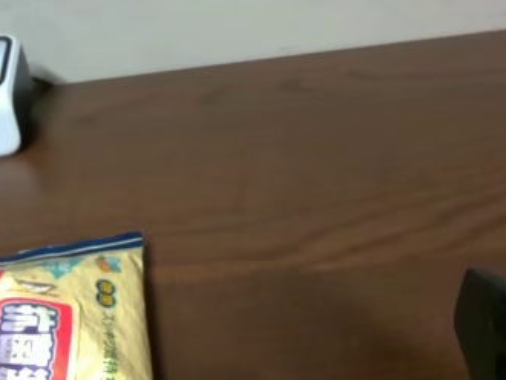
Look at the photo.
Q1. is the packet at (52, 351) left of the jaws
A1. Yep.

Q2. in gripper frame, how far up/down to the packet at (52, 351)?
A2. The TCP, moving up or down in the tool frame to center on the packet at (52, 351), needs to go 11.6 centimetres down.

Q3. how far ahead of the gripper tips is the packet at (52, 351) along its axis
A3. The gripper's remaining advance to be level with the packet at (52, 351) is 9.9 centimetres.

